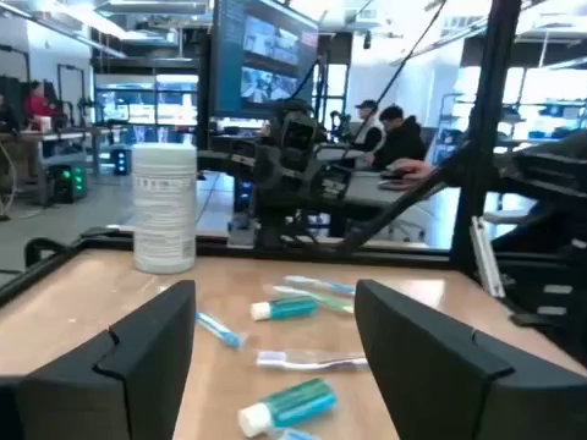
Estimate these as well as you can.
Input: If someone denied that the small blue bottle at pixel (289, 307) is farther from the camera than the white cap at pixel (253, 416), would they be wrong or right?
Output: wrong
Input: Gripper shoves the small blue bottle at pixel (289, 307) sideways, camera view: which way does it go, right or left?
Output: right
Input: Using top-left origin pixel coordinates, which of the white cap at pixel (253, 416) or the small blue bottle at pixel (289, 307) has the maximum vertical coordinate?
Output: the white cap
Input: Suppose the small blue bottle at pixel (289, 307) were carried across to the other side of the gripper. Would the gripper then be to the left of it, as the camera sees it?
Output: no
